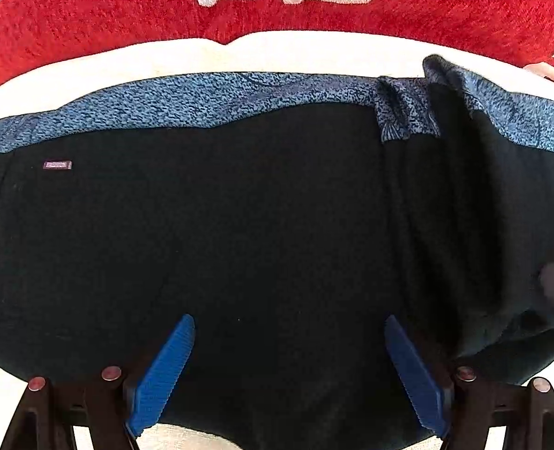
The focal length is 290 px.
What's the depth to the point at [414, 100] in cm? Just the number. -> 12.9
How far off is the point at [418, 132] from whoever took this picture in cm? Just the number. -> 12.7
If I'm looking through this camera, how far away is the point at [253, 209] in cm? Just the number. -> 13.7
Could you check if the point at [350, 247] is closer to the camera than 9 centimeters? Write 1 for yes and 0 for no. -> 0
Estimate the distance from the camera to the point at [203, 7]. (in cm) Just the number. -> 17.7
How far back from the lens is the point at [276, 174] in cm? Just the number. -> 14.0
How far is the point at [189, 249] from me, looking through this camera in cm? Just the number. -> 13.6
